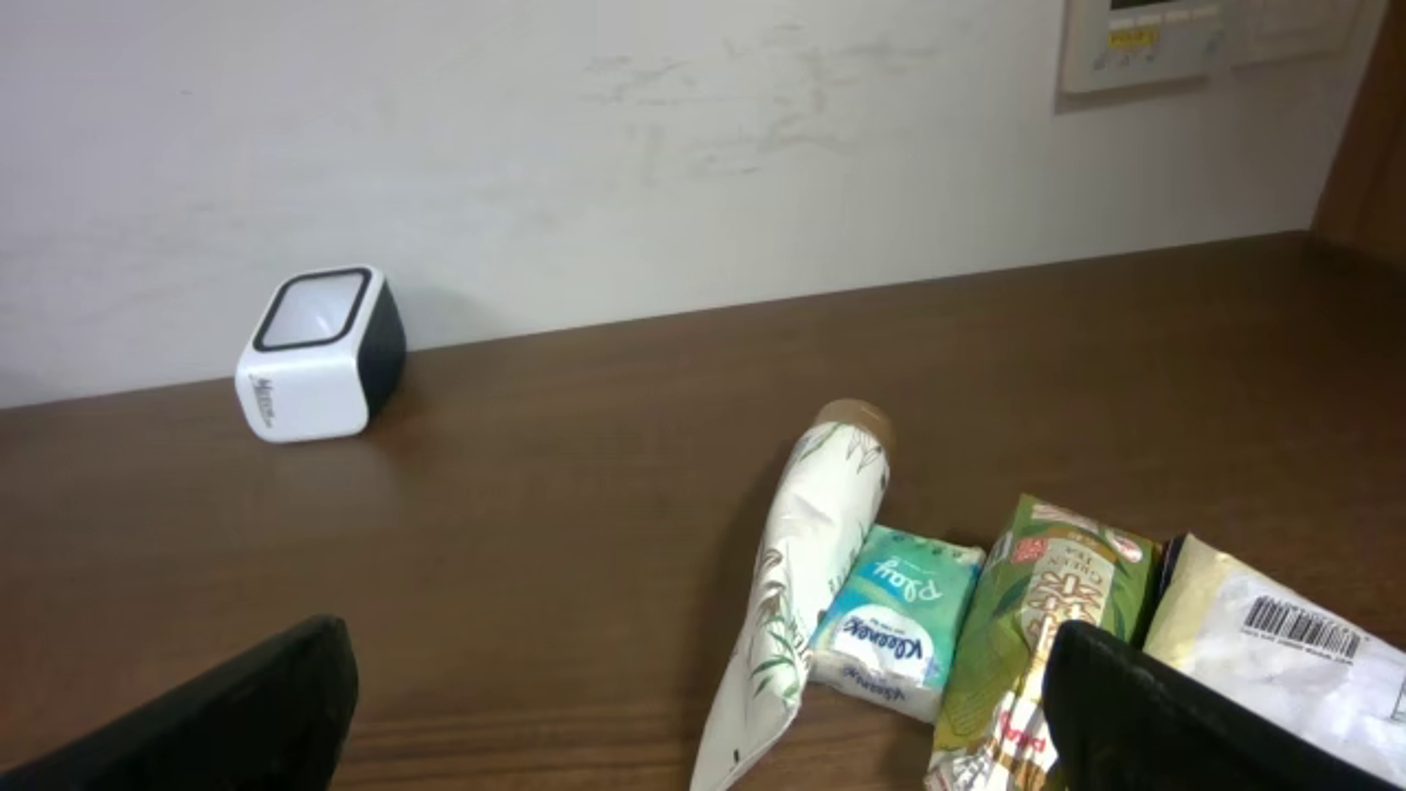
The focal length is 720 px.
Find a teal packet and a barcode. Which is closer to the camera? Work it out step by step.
Teal packet: at (890, 625), depth ≈ 26.8 cm
Barcode: at (1281, 618), depth ≈ 21.6 cm
Compare the depths: 21.6 < 26.8
Closer: barcode
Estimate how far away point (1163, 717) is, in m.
0.071
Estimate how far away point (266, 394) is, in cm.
49.6
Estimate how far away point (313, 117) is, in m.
0.538
